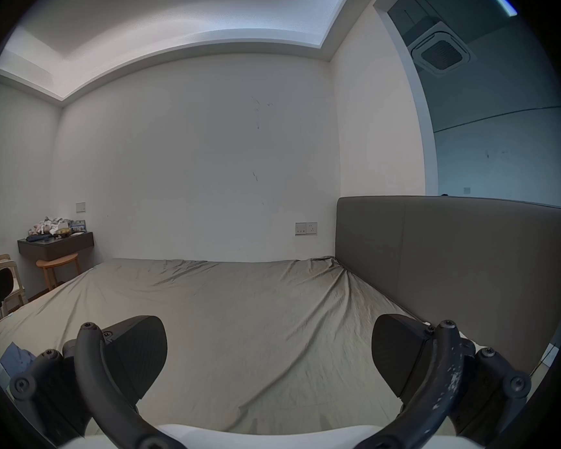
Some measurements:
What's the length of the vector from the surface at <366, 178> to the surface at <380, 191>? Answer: Looks like 6.7 inches.
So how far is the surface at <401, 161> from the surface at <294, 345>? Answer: 36.2 inches
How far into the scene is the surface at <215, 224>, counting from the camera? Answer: Maybe 51.9 inches.
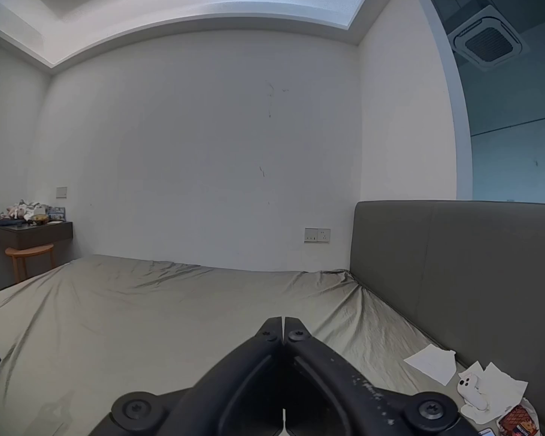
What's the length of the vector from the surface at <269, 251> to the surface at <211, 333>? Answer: Looks like 31.3 inches.
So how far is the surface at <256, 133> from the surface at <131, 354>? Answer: 52.6 inches
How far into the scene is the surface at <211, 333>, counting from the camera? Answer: Maybe 25.0 inches.
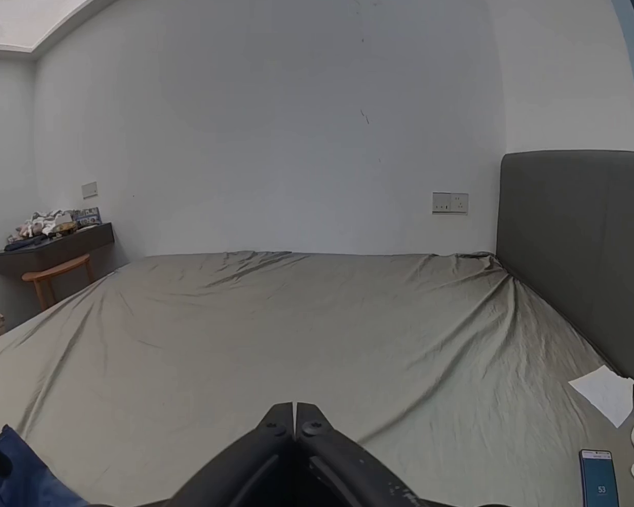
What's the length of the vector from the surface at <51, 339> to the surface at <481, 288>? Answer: Looks like 58.9 inches.
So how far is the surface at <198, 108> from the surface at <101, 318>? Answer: 44.3 inches
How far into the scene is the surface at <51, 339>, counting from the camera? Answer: Maybe 25.9 inches.
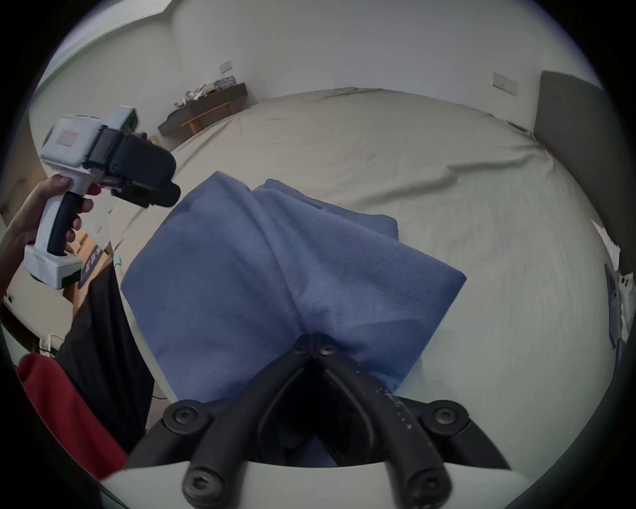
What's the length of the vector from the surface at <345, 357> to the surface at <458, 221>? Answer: Looks like 6.7 inches.
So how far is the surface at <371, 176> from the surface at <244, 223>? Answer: 6.4 inches
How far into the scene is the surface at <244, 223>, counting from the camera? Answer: Maybe 5.4 inches.
